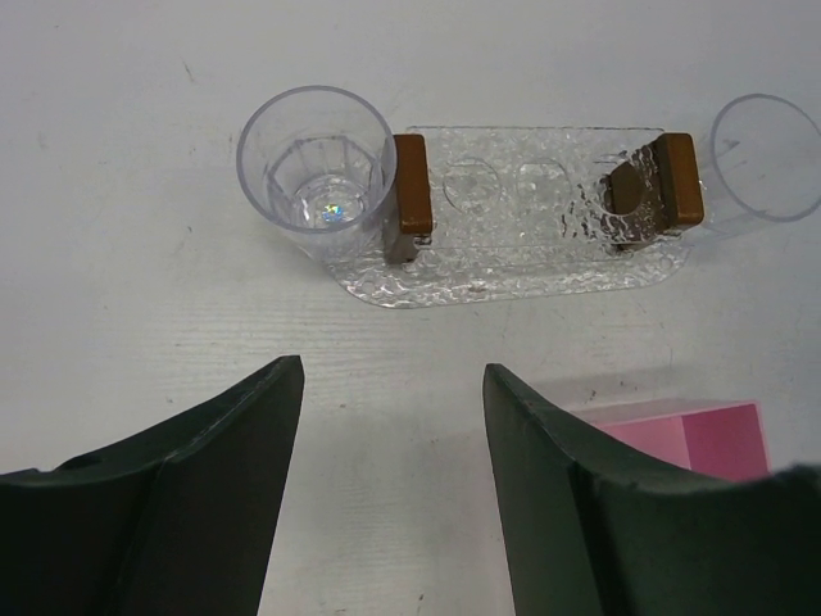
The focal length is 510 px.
**How far from the tips of my gripper is the cup near 760,154?
Options: 7 inches | 14 inches**
14 inches

**How far from the tips of my gripper is the pink box near 713,439?
Options: 36 inches | 11 inches | 20 inches | 63 inches**
11 inches

